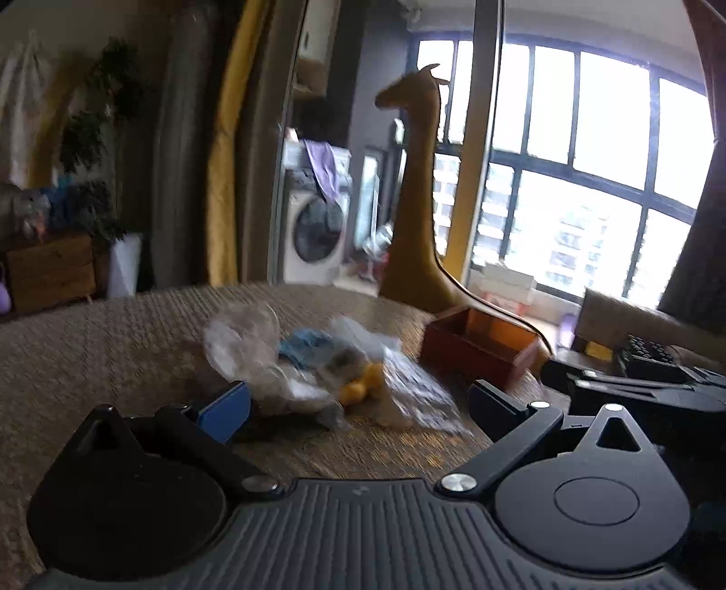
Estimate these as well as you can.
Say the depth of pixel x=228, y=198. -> approx. 170.4 centimetres
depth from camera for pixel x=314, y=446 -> approx. 37.9 centimetres
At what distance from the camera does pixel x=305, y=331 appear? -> approx. 62.4 centimetres
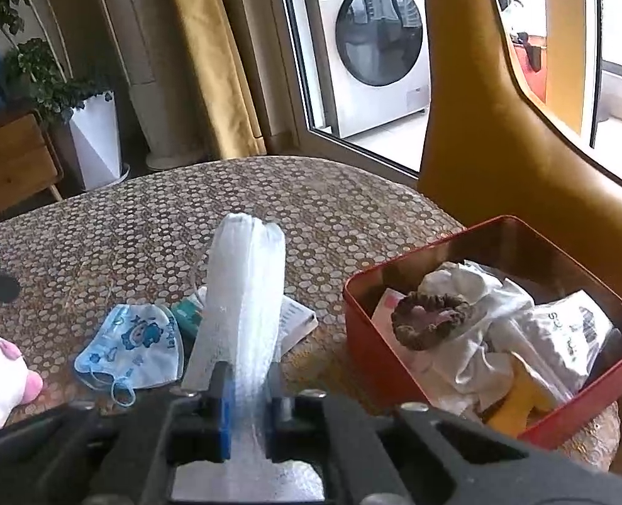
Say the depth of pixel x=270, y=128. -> approx. 180.7 centimetres
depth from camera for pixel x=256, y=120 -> approx. 178.2 centimetres
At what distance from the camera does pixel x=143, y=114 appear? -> approx. 181.9 centimetres
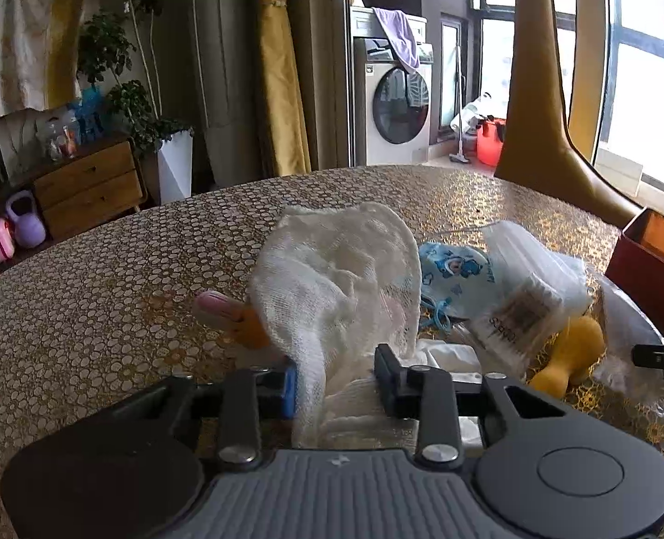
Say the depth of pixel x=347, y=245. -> approx. 19.2 centimetres
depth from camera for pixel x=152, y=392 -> approx. 8.1 centimetres
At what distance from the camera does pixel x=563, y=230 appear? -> approx. 41.6 centimetres
